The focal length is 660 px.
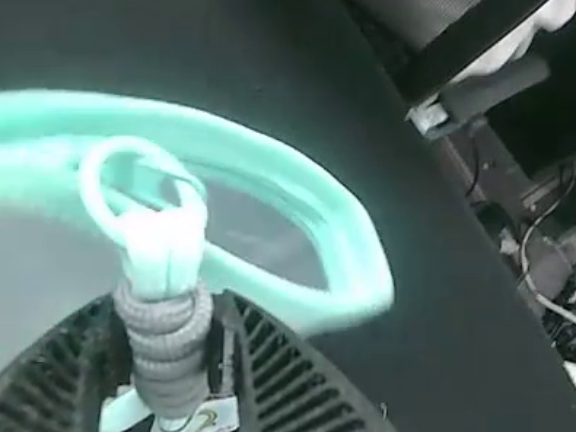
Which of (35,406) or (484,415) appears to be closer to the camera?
(35,406)

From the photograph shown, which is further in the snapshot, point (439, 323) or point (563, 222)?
point (563, 222)

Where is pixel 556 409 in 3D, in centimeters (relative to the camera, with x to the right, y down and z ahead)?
(18.2, 13.2, 47.6)

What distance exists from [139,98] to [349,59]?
179 mm

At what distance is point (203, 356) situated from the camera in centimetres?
12.4

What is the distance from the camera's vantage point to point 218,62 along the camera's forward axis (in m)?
0.443

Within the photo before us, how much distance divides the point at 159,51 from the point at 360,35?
17.5 centimetres

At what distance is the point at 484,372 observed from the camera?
0.457 meters

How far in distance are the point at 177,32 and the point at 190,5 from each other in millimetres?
28

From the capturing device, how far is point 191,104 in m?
0.419

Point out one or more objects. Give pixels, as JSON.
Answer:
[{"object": "zipper pull cord", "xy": [158, 251]}]

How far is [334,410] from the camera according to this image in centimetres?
10.0

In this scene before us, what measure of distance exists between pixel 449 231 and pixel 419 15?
24.8 cm

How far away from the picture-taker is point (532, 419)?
1.518 ft

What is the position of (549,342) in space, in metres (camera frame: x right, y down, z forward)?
(0.186, 0.090, 0.498)

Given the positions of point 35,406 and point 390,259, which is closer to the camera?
point 35,406

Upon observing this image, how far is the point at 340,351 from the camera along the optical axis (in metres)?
0.407

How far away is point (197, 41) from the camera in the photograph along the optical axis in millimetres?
440
